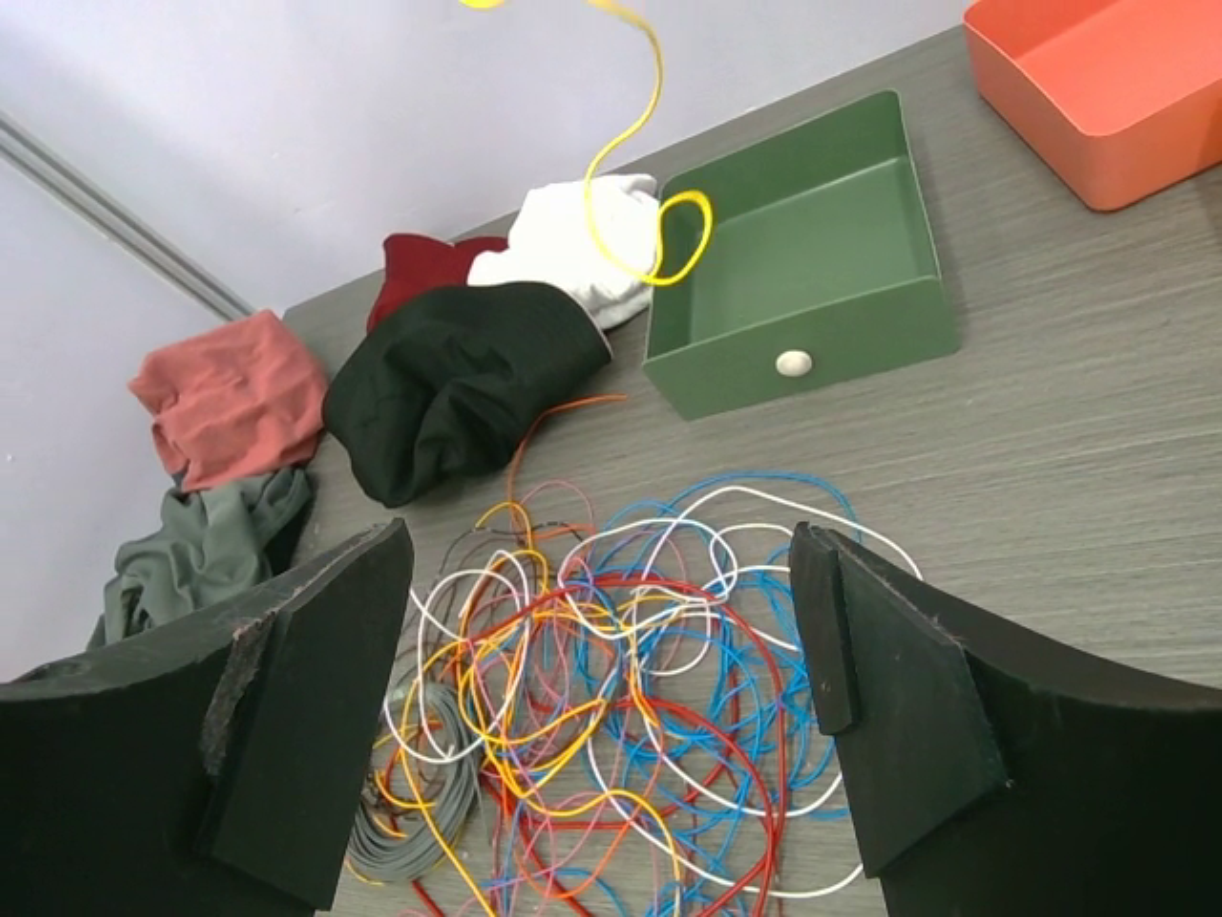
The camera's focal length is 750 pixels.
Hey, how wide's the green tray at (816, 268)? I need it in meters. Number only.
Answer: 0.190
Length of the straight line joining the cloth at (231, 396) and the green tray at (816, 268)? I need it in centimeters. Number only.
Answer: 57.0
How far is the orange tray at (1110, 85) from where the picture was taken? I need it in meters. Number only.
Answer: 0.485
